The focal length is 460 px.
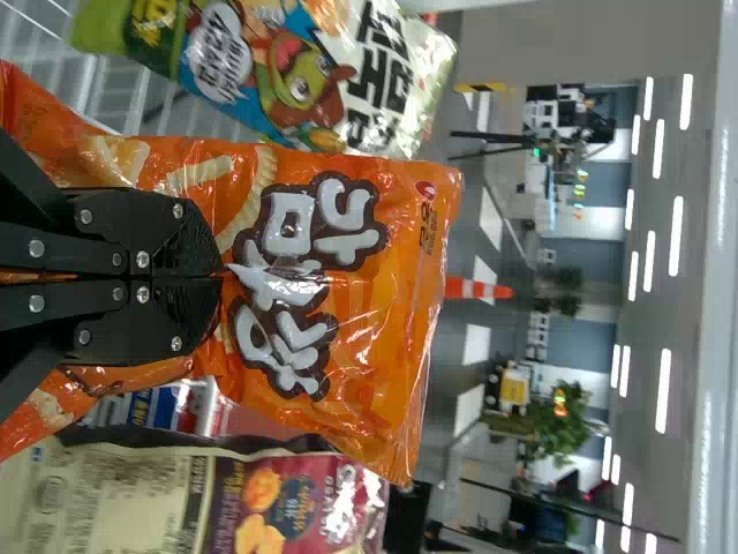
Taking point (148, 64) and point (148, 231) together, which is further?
point (148, 64)

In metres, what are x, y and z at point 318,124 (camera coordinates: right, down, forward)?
(-0.038, -0.104, 0.313)

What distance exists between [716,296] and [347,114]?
255 mm

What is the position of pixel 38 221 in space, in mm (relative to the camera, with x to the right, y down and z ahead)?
(-76, -12, 102)

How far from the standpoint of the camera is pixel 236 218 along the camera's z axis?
0.538 ft

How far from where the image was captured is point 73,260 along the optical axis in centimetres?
10.5

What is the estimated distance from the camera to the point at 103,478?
23.6cm

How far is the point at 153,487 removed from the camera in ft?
0.80

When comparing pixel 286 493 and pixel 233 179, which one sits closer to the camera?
pixel 233 179

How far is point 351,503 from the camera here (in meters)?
0.31

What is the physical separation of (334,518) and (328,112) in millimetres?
275

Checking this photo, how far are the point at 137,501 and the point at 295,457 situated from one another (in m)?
0.09

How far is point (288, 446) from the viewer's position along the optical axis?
29.8cm

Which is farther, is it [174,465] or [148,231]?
[174,465]

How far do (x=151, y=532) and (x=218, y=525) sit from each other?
3.5 centimetres

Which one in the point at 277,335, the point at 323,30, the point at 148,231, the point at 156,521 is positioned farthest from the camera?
the point at 323,30

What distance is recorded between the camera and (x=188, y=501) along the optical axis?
250 millimetres

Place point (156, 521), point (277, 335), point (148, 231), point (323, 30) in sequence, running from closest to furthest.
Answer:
point (148, 231) < point (277, 335) < point (156, 521) < point (323, 30)

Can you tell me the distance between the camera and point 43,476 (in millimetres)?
231

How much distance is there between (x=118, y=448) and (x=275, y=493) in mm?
94

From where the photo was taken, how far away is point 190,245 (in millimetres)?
145

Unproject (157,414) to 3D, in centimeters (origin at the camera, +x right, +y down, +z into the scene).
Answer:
(-15.6, 10.1, 32.5)

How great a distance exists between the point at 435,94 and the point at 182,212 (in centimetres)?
28.5
